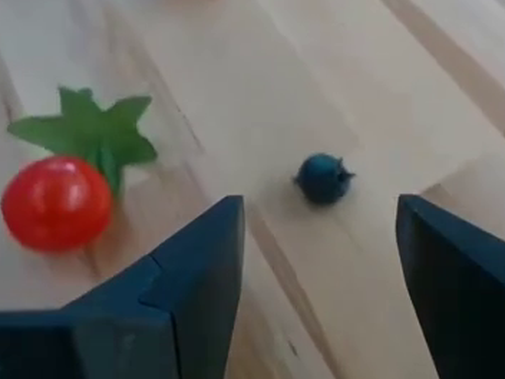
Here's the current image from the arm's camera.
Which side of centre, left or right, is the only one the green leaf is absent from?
Right.
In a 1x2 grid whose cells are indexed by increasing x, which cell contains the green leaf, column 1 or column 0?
Column 0.
